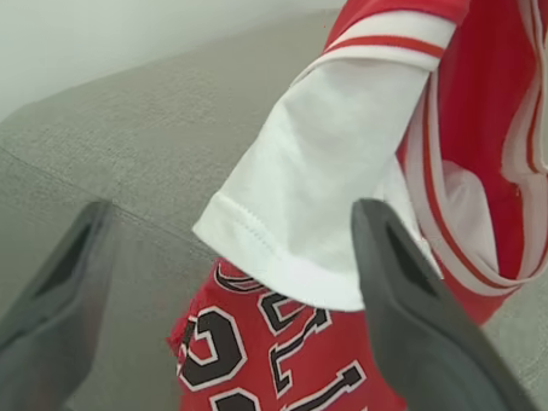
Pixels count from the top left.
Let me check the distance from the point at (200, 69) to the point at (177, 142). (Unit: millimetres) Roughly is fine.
182 millimetres

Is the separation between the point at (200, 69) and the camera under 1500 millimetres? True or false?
True

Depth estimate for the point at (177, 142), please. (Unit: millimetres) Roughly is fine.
514 millimetres

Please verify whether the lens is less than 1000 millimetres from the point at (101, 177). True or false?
True

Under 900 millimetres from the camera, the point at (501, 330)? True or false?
True

